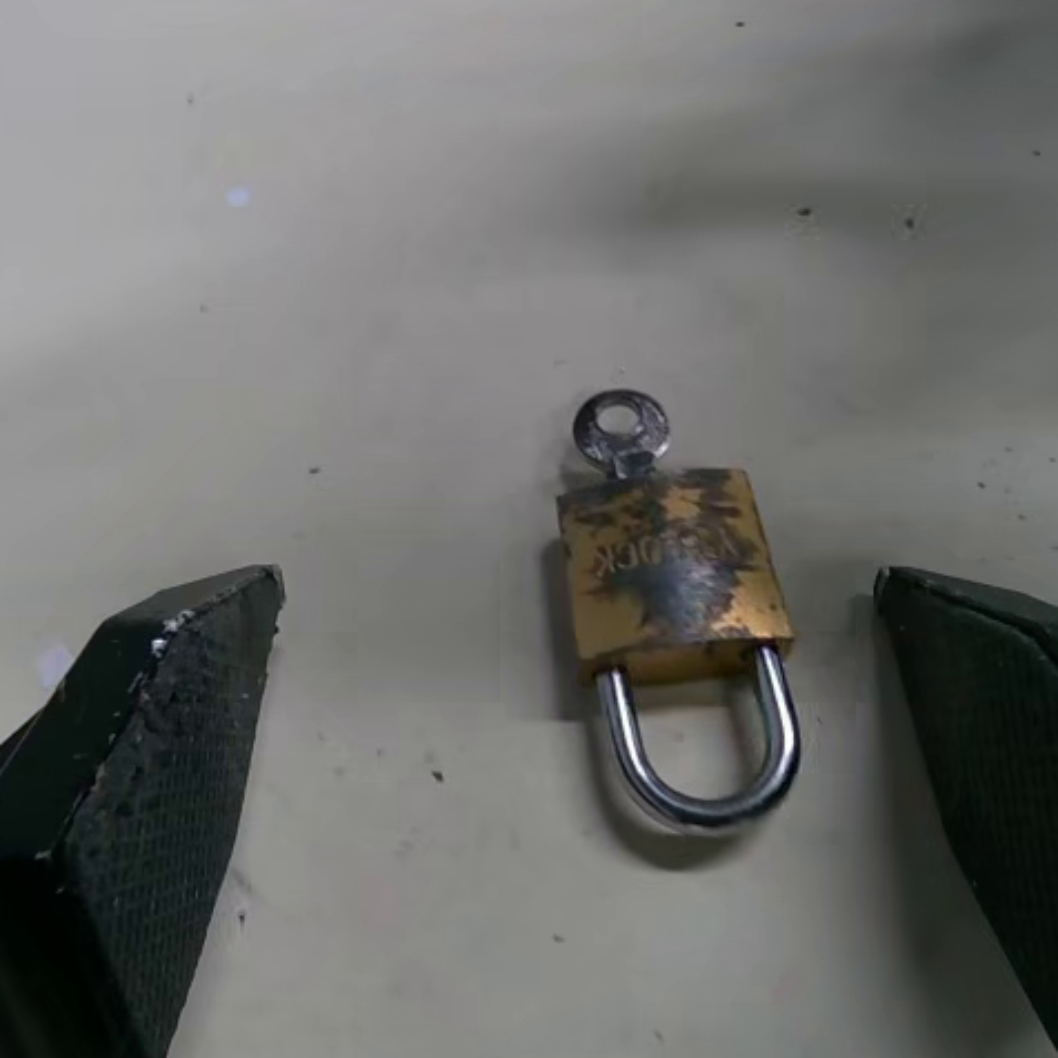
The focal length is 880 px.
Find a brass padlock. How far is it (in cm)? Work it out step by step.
Position in the image: (674, 592)
Opposite edges: (577, 635), (776, 581)
Size in pixels = √((776 − 577)² + (635 − 581)²) = 206 px
Actual size ≈ 2.2 cm
Distance = focal length × actual size / size in pixels = 880 × 2.2 / 206 = 9.4 cm
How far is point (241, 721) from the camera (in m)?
0.091
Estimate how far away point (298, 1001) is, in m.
0.082
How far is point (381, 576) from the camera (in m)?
0.107
